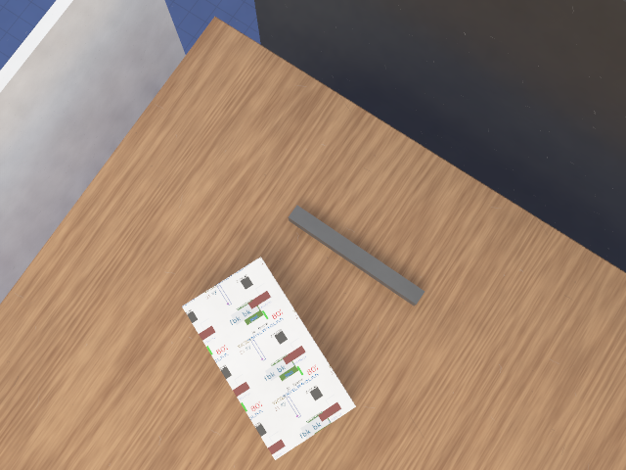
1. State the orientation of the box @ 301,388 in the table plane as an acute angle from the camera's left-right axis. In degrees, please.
approximately 57°
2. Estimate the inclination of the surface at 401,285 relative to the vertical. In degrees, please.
approximately 89°
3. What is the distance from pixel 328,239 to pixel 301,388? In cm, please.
approximately 22.7cm
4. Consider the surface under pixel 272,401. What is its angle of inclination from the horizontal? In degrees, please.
approximately 0°
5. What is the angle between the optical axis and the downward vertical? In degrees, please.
approximately 11°
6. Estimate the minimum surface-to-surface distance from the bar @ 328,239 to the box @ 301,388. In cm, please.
approximately 7.8cm
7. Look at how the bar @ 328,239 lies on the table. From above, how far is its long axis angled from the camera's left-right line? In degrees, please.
approximately 35°
